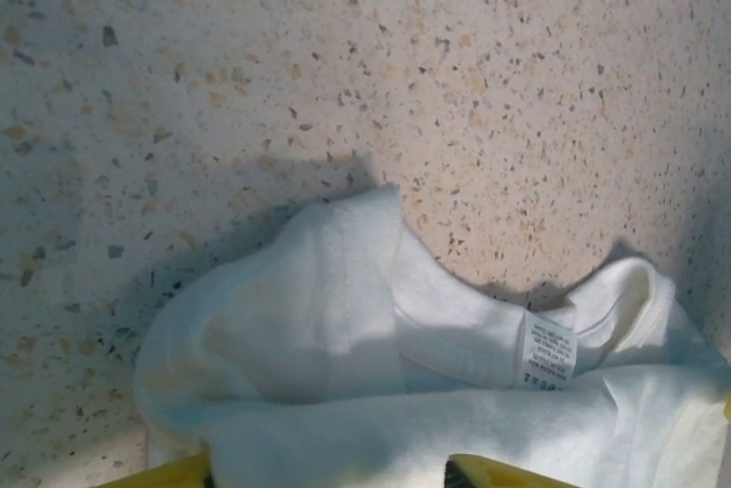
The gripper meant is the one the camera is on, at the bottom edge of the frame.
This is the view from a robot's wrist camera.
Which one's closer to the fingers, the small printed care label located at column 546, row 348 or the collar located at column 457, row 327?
The collar
